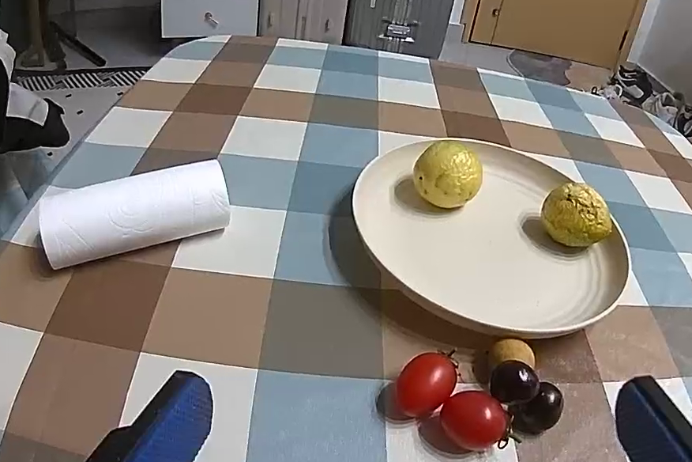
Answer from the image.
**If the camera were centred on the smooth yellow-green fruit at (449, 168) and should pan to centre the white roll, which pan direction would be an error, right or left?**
right

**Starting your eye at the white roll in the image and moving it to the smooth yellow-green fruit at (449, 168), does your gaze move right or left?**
right

